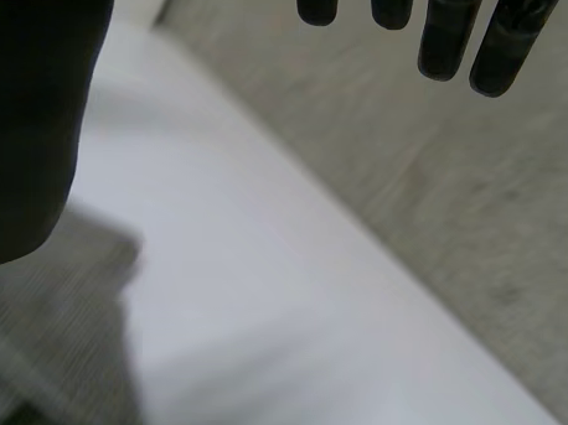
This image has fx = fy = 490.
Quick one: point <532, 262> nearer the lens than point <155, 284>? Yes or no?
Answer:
No.
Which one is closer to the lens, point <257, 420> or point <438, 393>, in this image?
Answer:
Point <257, 420>.
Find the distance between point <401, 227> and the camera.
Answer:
677 mm.
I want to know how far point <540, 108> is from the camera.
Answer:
560 mm.
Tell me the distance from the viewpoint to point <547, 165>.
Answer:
560 mm.
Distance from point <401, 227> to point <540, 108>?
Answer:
230 mm.
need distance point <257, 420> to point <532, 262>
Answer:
400 mm.
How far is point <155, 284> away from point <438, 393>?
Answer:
299 mm.
